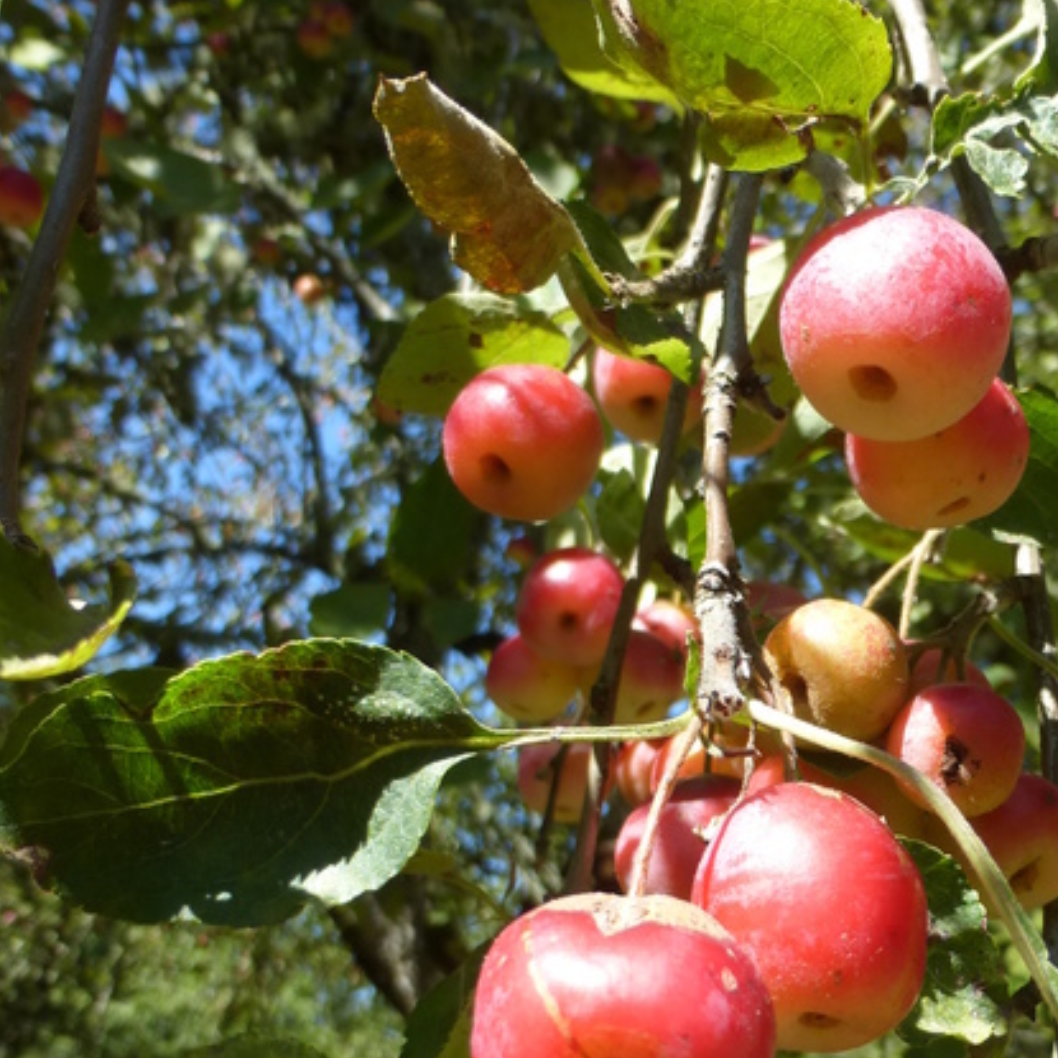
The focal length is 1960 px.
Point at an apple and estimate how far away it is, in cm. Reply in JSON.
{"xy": [620, 1036], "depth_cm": 23.2}
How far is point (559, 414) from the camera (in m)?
0.37
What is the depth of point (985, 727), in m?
0.32
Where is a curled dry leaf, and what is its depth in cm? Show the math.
Pixel: (475, 189)
Edges: (381, 82), (551, 276)
Apparent span = √((551 - 381)² + (276 - 82)²) = 258 px
True span ≈ 3.7 cm
Depth = focal length × true span / apparent span = 1960 × 3.7 / 258 = 28.1 cm
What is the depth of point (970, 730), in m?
0.32
